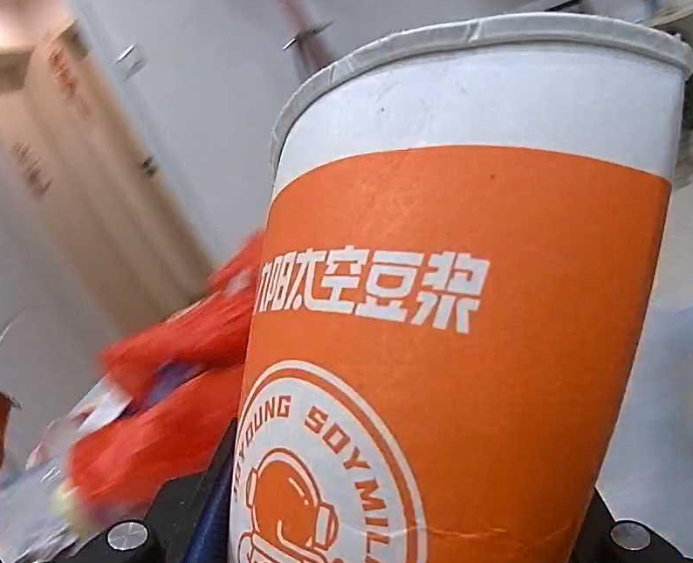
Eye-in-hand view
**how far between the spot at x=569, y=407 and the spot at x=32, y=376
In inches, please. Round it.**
Estimated: 86 in.

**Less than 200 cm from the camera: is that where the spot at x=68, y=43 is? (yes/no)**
no

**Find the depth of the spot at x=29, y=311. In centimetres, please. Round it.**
The spot at x=29, y=311 sits about 197 cm away.

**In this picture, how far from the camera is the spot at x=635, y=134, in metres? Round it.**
I'd say 0.06 m.

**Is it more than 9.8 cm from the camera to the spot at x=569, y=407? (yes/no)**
no

